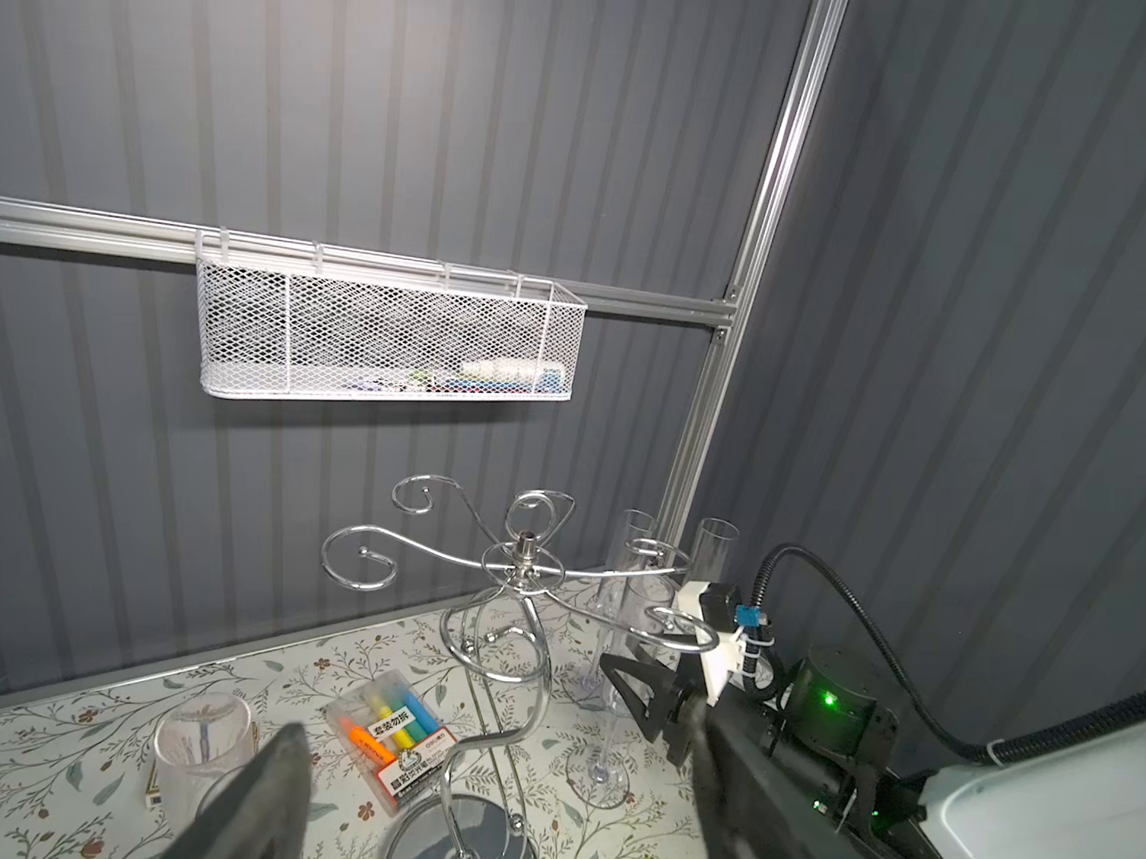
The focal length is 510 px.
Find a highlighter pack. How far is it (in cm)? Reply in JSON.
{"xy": [388, 730], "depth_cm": 57.0}
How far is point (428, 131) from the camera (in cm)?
55.0
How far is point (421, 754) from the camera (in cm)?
54.9
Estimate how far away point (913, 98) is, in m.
0.642
